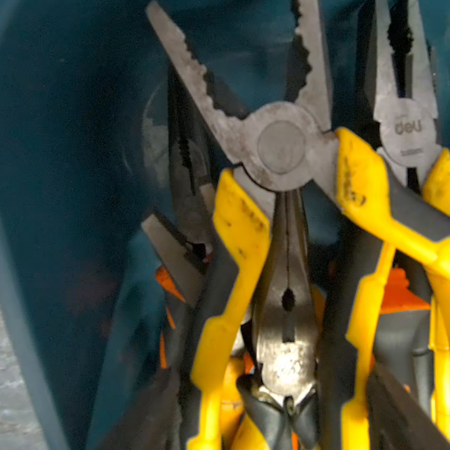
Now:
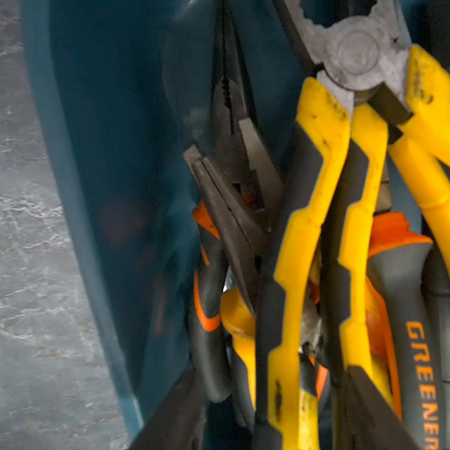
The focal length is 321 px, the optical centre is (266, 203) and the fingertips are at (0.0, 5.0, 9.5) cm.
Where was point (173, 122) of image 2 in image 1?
[138, 185]
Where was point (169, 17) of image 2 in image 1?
[134, 84]
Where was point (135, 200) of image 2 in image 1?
[95, 267]
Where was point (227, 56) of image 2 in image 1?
[185, 116]
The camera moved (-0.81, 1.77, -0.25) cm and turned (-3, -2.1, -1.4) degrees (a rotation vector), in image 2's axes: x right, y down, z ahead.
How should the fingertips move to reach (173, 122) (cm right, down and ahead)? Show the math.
Match in image 1: (138, 185)
Lens distortion: small
Without the rotation = (138, 185) rotated by (3, 2.1, 1.4) degrees = (152, 165)
Parallax in y = 165 − 122 = 43 px
Pixels from centre = 165 − 203 = -38 px
Depth = (focal length × move down − pixels from centre × move ahead) ÷ parallax = (321 × 1.77 − (-38) × (-0.25)) ÷ 43 = (568.17 − 9.5) ÷ 43 = 558.67 ÷ 43 = 13.0 cm
Right of the camera ≈ -3.7 cm
Down from the camera ≈ -3.1 cm
From the fingertips = (right, down, depth) − fingertips = (-3.7, -3.1, 13.0) − (0.0, 5.0, 9.5) = (-3.7, -8.1, 3.5) cm
Between the fingers? no
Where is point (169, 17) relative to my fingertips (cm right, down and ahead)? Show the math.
Match in image 1: (134, 84)
Lens distortion: small, but non-square pixels can throw off triangulation
Depth by eye ≈ 11.7 cm
Right of the camera ≈ -3.5 cm
Down from the camera ≈ -6.4 cm
From the fingertips = (right, down, depth) − fingertips = (-3.5, -6.4, 11.7) − (0.0, 5.0, 9.5) = (-3.5, -11.4, 2.2) cm
Between the fingers? no
